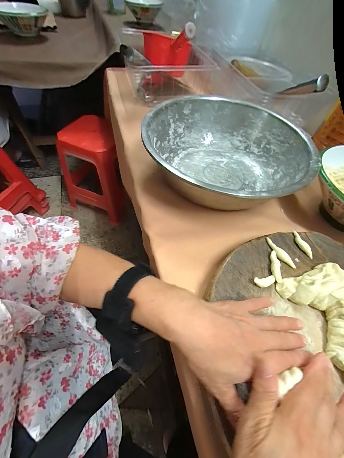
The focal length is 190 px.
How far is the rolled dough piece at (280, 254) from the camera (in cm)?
30.9
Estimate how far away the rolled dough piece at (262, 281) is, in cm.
27.6
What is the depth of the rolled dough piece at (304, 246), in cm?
32.2
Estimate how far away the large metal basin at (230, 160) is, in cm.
42.1
